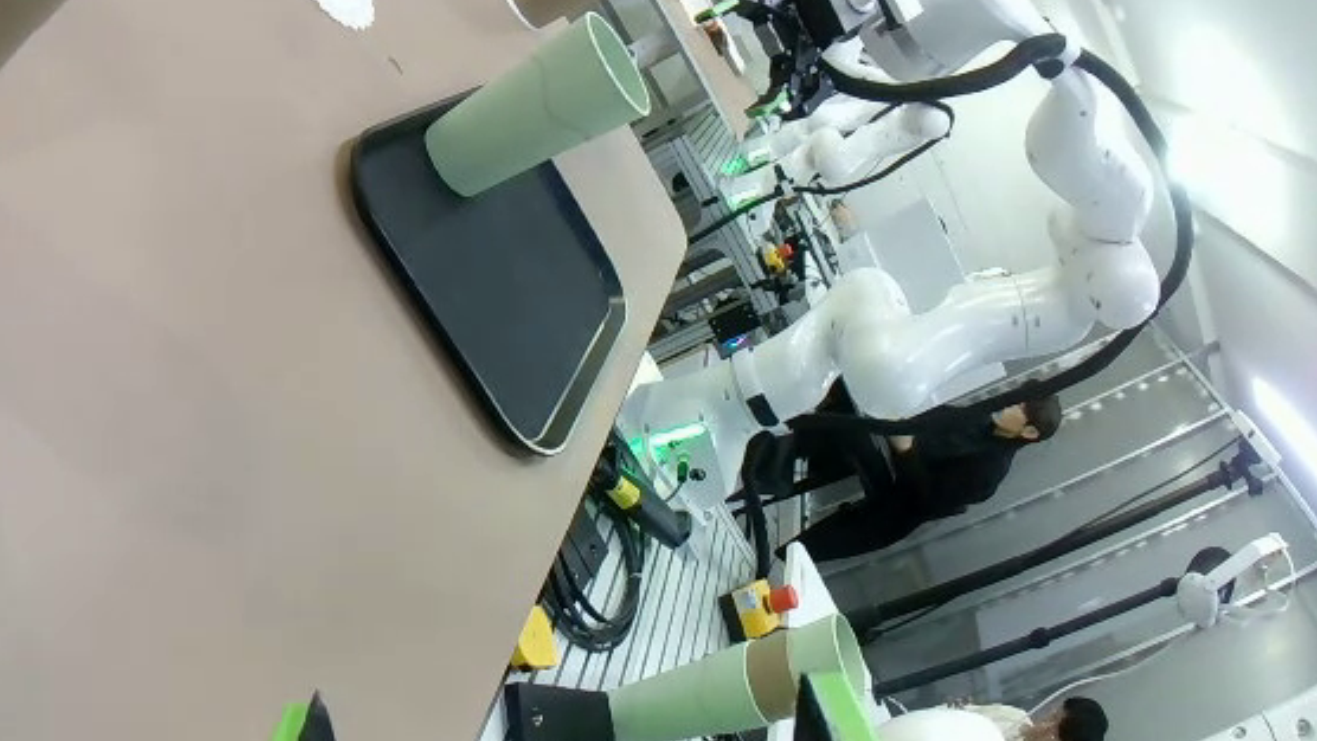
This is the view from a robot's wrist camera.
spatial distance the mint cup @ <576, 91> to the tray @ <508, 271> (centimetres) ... 17
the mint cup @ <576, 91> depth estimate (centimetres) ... 56
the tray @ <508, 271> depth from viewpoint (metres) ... 0.67
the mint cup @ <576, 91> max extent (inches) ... 7
